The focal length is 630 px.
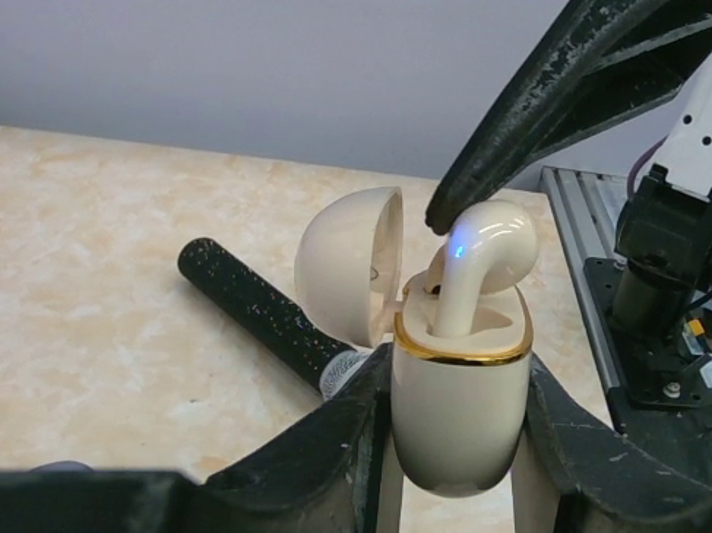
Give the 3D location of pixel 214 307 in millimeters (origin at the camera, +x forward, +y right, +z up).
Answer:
(538, -113, -34)

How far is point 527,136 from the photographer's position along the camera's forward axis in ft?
0.337

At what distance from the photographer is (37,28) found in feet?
2.545

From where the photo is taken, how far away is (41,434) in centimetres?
42.6

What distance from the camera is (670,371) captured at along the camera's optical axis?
1.585ft

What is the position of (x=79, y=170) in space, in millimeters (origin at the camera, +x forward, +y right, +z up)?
(708, -282, 100)

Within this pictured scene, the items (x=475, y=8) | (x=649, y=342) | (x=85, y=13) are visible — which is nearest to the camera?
(x=649, y=342)

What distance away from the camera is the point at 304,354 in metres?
0.451

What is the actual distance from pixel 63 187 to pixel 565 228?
51.8cm

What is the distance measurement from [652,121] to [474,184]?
29.46 inches

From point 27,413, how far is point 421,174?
528 millimetres

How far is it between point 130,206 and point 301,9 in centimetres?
28.6

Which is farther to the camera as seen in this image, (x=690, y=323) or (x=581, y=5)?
(x=690, y=323)

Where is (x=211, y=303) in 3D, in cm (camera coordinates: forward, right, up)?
(54.2, -11.6, -3.0)

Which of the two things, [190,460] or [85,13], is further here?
[85,13]

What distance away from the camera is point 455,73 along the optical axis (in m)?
0.742

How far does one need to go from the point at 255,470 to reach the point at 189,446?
1.208 ft

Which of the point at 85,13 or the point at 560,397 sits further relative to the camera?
the point at 85,13

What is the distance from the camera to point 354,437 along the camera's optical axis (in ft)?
0.297

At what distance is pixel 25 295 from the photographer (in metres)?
0.537

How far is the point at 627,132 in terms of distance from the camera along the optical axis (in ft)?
2.485

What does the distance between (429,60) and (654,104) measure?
63.4 cm

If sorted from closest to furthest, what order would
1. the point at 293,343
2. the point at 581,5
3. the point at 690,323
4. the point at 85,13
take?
1. the point at 581,5
2. the point at 293,343
3. the point at 690,323
4. the point at 85,13
